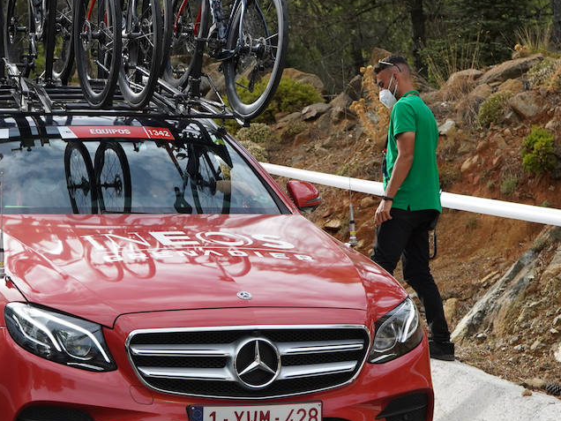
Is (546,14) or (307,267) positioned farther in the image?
(546,14)

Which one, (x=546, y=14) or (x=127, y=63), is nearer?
(x=127, y=63)

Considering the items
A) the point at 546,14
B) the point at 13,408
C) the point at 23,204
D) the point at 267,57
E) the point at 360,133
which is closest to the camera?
the point at 13,408

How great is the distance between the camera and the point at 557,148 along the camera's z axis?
11622 mm

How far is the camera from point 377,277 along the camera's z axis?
614cm

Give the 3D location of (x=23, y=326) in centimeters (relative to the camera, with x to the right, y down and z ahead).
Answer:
(-107, 48, 538)

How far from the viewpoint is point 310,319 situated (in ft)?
18.0

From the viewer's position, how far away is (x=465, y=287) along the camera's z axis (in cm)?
1035

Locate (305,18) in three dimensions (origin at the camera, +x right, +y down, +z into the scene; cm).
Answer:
(55, -426, 2905)

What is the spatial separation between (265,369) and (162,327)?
0.46 meters

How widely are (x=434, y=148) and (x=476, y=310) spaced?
1703 millimetres

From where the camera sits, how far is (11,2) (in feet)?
32.5

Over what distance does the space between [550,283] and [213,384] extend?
162 inches

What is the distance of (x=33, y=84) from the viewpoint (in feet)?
27.0

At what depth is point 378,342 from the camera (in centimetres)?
571

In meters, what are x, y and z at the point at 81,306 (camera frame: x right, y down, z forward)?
(-0.82, 0.40, 5.36)

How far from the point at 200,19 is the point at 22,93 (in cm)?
136

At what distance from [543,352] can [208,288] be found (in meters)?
3.37

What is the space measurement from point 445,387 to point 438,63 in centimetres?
1709

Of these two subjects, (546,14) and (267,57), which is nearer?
(267,57)

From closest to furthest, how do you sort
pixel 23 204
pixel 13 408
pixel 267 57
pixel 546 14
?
pixel 13 408 < pixel 23 204 < pixel 267 57 < pixel 546 14

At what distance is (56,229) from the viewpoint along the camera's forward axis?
6.27m

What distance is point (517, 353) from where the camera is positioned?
835 centimetres
